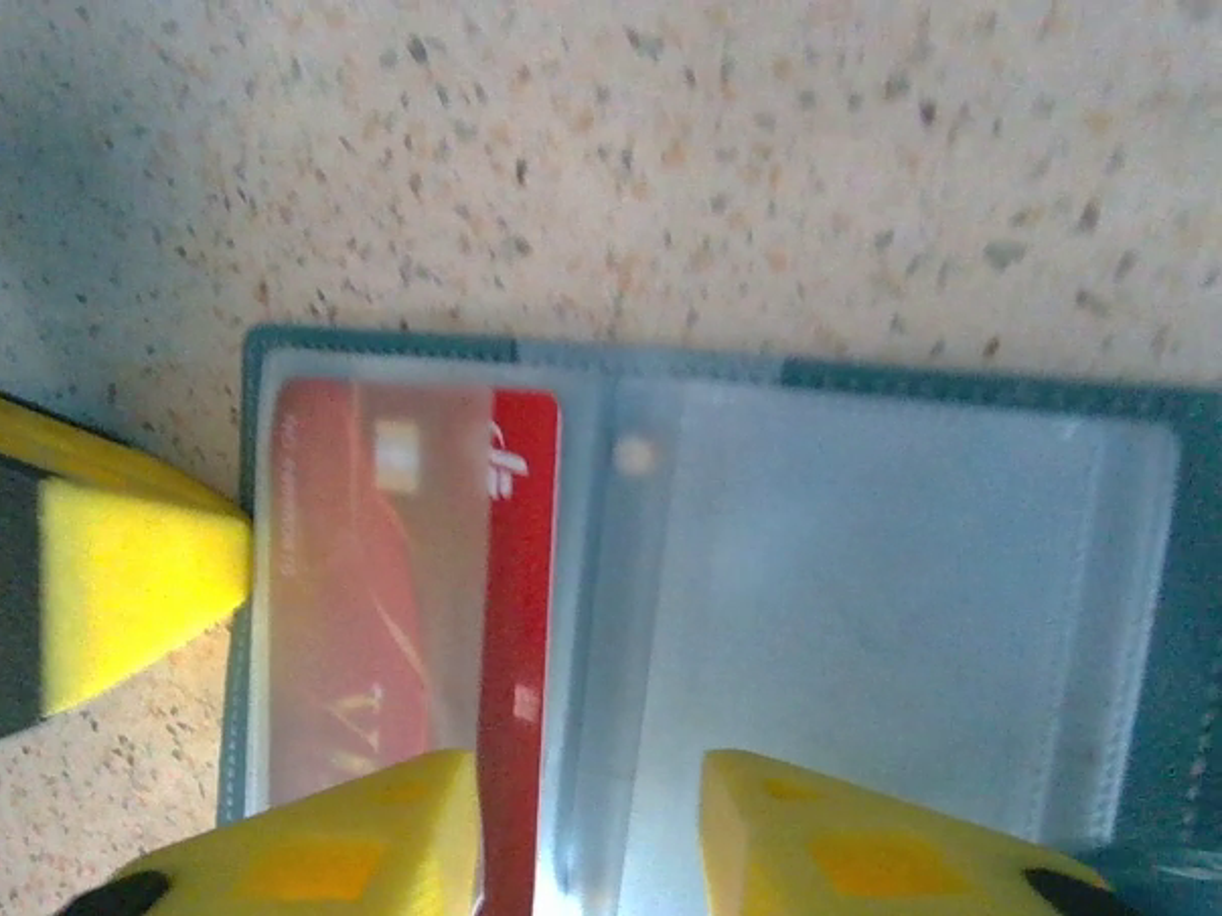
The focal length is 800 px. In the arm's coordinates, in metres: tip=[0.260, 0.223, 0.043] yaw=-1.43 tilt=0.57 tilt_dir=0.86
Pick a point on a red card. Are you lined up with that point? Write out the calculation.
Red card: pixel (412, 608)
Where the gripper would land: (651, 725)
Gap right in the picture ≈ -0.042 m
Gap up in the picture ≈ 0.014 m
Picture right, in the arm's axes = (cos(yaw), sin(yaw)) = (cos(-1.43), sin(-1.43)) = (0.140, -0.990)
Picture up, in the arm's axes = (-sin(yaw), cos(yaw)) = (0.990, 0.140)
Move = gap right × picture right + gap up × picture up = -0.042 × (0.140, -0.990) + 0.014 × (0.990, 0.140) = (0.008, 0.044) m
New position = tip + move = (0.260, 0.223) + (0.008, 0.044) = (0.268, 0.267) m
Distance to move = √(0.008² + 0.044²) = 0.045 m
Lined up (within 0.02 m)? 0.045 ≥ 0.02, so no
